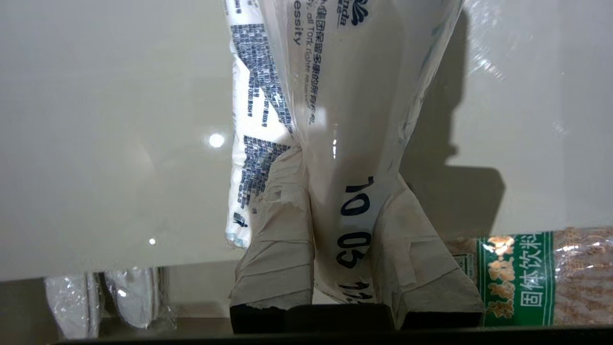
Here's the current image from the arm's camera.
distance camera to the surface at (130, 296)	54.8 cm
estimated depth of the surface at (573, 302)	29.7 cm
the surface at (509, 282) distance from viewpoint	31.1 cm
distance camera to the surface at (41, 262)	27.4 cm
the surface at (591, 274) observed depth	28.8 cm
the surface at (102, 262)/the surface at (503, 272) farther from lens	the surface at (503, 272)
